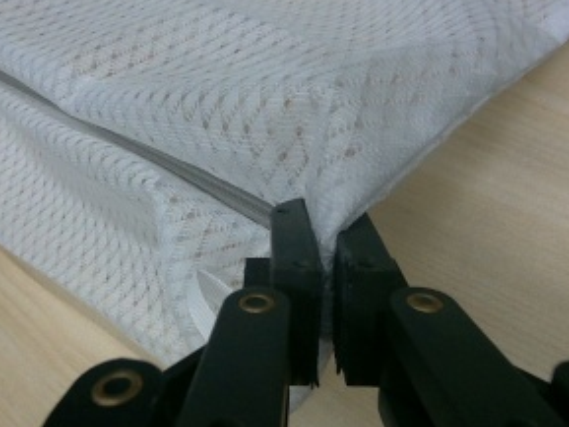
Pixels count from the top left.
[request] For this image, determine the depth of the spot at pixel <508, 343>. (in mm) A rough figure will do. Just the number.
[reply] 146
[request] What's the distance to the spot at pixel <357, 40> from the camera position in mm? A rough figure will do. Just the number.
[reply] 170
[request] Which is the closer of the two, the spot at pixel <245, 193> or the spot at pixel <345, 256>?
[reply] spot at pixel <345, 256>
